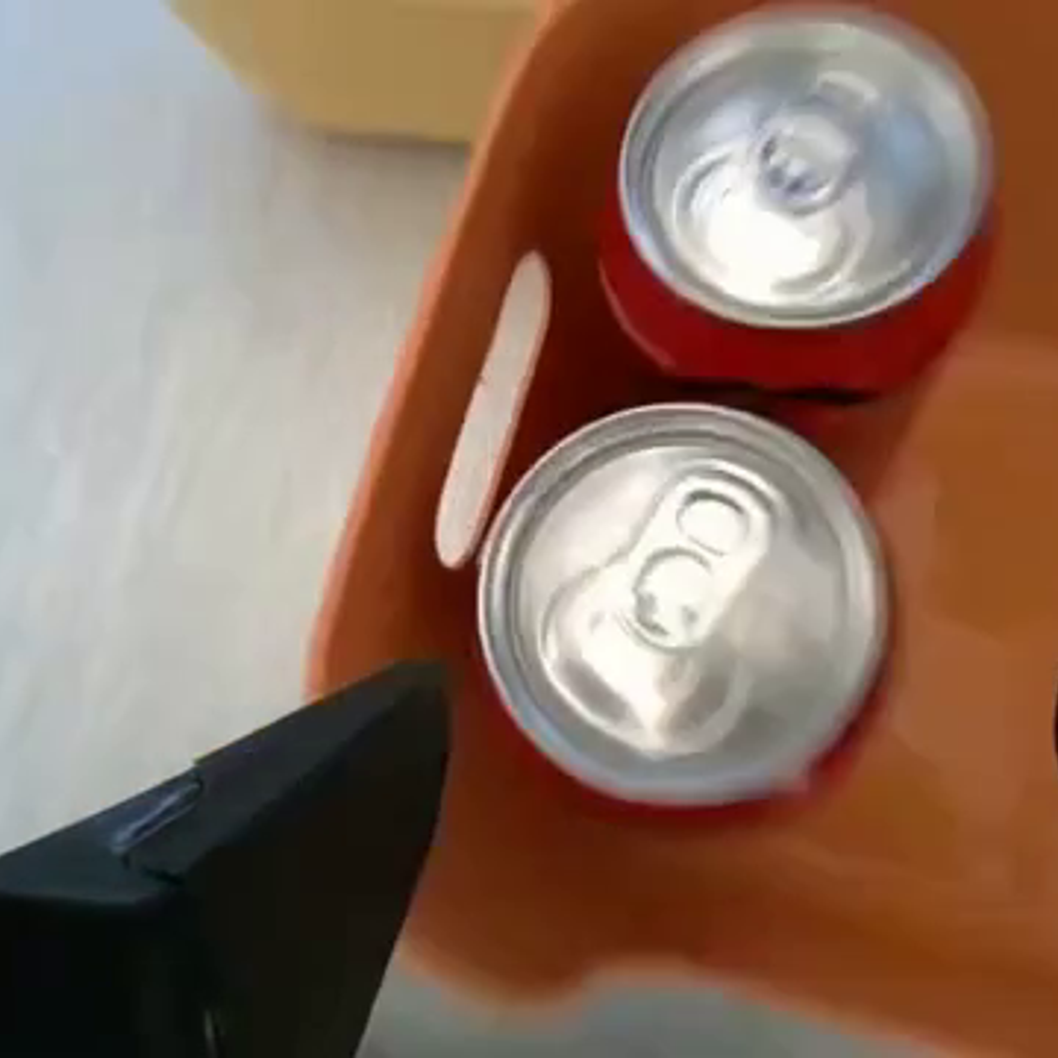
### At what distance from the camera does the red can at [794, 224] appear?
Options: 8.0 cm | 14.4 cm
14.4 cm

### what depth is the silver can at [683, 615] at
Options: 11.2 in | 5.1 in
5.1 in

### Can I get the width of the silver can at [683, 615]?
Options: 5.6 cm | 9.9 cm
5.6 cm

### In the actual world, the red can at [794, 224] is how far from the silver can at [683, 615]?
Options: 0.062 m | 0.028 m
0.062 m

